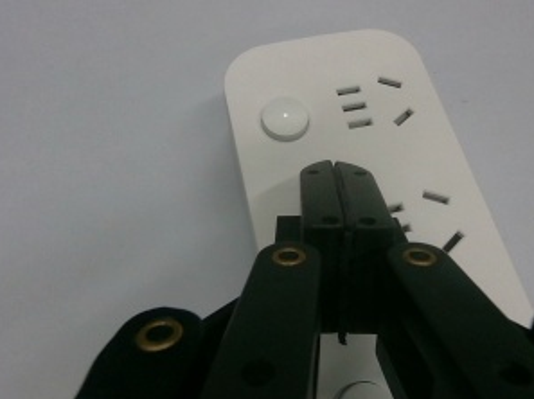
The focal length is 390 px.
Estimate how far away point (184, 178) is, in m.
0.14
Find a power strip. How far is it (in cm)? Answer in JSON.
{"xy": [333, 99], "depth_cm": 12.6}
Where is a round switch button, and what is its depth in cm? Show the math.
Position in the image: (284, 112)
Opposite edges: (261, 119), (308, 119)
Size in the image = 308 - 261 = 47 px
True size ~ 1.4 cm
Distance = focal length * true size / size in the image = 390 * 1.4 / 47 = 11.6 cm
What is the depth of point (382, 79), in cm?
13.0
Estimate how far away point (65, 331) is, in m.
0.12
